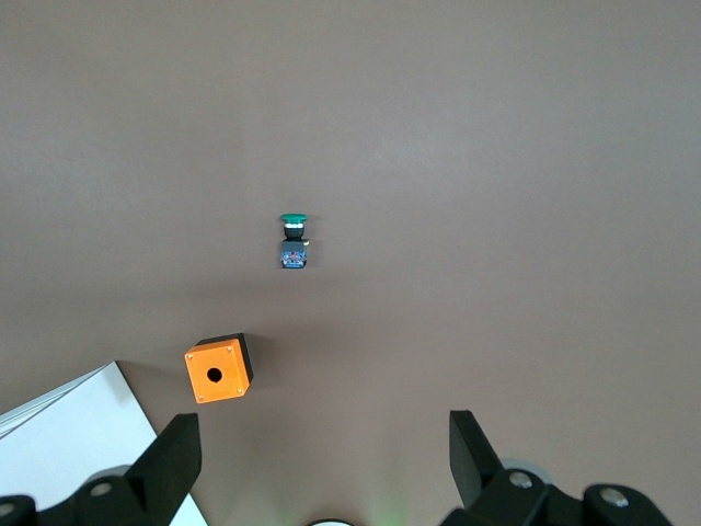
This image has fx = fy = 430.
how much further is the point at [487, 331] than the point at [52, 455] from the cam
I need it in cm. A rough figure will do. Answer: 18
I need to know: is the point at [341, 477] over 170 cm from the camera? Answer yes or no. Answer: no
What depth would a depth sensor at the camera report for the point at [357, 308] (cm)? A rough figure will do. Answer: 66
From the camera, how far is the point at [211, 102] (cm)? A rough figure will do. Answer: 61
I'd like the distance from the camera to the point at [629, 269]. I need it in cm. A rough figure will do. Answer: 65
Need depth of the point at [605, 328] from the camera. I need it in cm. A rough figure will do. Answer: 66
